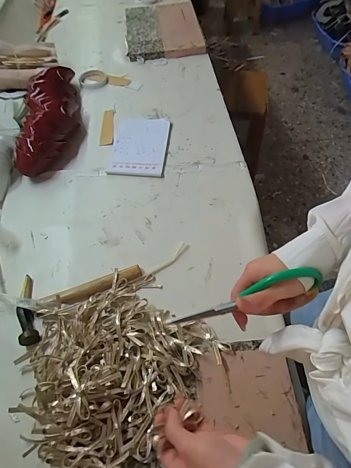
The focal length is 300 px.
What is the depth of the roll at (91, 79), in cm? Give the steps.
Opposite edges: (78, 79), (108, 79)
Actual size ≈ 10.2 cm
Apparent size = 108 - 78 = 30 px
Depth = focal length · actual size / apparent size = 300 · 10.2 / 30 = 102.0 cm
